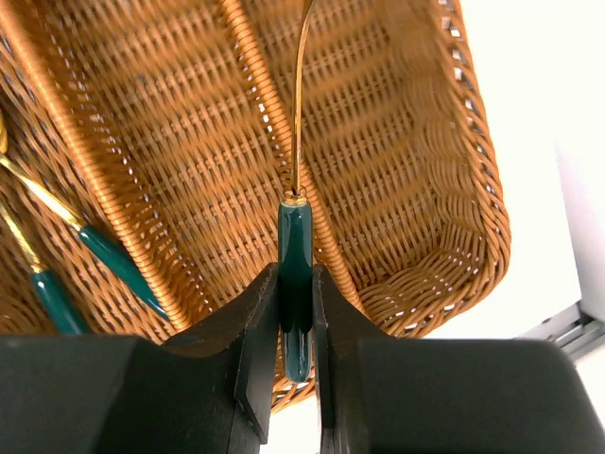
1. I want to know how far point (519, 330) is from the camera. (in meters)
Estimated at 0.327 m.
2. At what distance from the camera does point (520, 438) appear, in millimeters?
I'd say 29 mm.
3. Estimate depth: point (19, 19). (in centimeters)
It's roughly 14.6 cm from the lens.
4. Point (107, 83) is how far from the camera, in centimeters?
20.1 cm from the camera.
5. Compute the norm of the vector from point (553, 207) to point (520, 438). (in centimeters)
Somewhere around 33.4 cm.
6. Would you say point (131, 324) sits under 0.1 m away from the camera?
no
